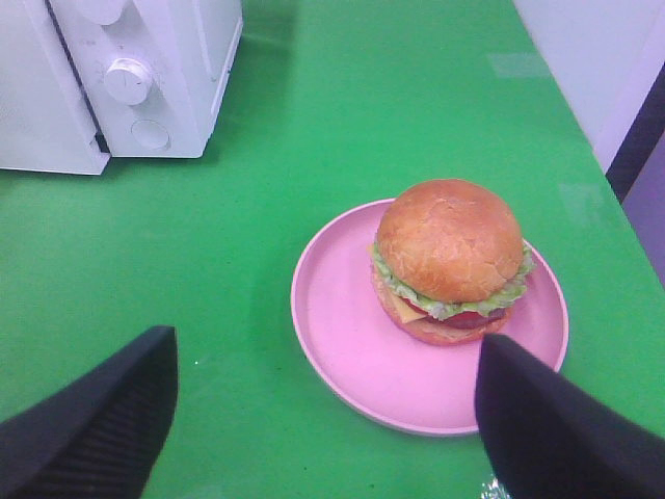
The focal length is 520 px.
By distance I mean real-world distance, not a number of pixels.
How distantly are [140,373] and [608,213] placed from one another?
0.49 metres

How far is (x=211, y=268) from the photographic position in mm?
445

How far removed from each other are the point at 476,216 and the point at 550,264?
0.513 ft

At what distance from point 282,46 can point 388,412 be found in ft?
1.69

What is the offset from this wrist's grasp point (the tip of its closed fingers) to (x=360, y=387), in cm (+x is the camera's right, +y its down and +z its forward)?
(1.9, 7.7, 23.8)

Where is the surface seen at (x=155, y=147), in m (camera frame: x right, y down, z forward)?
(-0.176, -0.083, 0.517)

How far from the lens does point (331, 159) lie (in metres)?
0.54

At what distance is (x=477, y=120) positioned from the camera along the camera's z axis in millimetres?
581

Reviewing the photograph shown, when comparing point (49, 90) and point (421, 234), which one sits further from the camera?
point (49, 90)

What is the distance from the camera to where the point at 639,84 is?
1.656ft

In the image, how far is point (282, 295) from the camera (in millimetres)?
424

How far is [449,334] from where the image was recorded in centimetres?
35.5

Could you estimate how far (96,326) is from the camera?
1.340ft

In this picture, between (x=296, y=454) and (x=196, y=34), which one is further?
(x=196, y=34)

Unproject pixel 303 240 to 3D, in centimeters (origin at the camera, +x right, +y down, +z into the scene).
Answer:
(-2.6, 0.9, 46.5)

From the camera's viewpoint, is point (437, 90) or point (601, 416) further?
point (437, 90)

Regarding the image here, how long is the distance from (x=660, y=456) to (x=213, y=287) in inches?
15.13

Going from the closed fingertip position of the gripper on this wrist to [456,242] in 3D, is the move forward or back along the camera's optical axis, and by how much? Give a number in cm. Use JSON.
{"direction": "forward", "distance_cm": 20.2}

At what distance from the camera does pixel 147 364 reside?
93mm

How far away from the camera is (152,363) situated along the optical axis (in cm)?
9.6

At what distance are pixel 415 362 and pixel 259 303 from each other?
132mm

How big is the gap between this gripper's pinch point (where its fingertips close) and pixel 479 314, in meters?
0.24

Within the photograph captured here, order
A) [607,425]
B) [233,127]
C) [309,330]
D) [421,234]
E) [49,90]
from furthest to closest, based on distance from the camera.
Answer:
[233,127], [49,90], [309,330], [421,234], [607,425]

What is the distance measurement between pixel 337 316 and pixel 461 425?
116 mm

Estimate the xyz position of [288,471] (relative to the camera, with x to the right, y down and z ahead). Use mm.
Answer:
(-28, 153, 333)

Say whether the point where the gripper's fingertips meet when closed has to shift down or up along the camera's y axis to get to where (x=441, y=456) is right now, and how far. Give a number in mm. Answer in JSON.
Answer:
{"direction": "down", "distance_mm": 114}

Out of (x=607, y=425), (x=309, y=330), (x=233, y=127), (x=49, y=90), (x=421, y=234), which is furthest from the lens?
(x=233, y=127)
